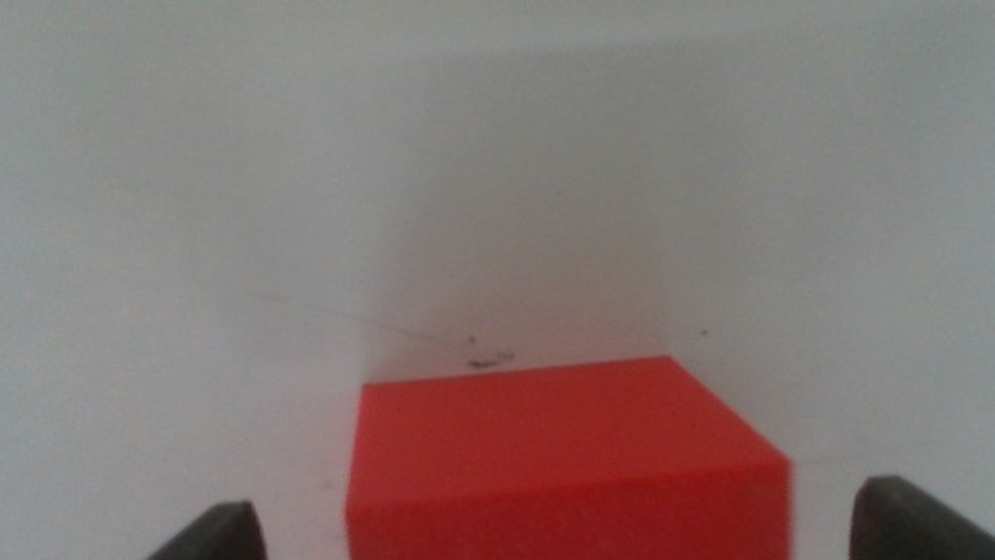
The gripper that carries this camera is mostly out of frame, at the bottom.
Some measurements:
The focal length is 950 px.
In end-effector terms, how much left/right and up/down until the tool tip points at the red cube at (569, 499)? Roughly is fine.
2 mm to the left and 15 mm up.
